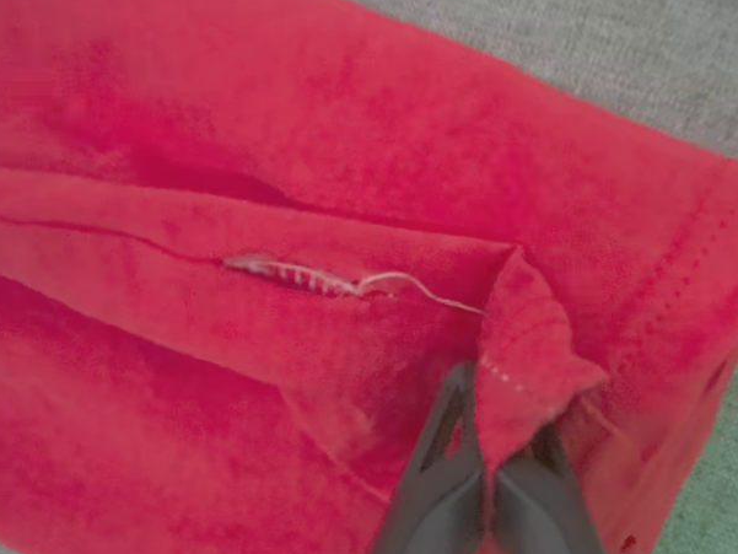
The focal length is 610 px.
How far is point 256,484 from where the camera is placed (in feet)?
0.420

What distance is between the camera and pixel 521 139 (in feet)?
0.345

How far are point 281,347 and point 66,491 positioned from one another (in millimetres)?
62

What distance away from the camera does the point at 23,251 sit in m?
0.141

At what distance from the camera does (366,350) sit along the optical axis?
114mm

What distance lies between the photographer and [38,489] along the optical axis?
0.145m

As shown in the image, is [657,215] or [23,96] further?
[23,96]

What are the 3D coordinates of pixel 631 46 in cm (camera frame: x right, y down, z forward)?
(4.8, -4.3, 10.4)

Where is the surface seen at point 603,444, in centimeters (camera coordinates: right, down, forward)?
(3.9, 2.8, 9.6)

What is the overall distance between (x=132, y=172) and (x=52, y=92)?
28mm

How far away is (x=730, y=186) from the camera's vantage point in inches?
3.63

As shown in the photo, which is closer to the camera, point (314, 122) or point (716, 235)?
point (716, 235)

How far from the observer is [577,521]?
0.211 ft

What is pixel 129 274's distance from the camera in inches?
5.19

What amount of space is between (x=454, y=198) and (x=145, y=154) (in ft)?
0.224

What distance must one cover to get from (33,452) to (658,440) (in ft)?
0.433

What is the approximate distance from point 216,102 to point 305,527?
87 mm

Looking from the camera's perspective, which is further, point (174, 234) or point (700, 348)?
point (174, 234)

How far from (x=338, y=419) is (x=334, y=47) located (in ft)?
0.236

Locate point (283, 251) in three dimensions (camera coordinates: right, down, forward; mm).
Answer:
(-16, -5, 119)

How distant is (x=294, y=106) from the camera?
0.123 m
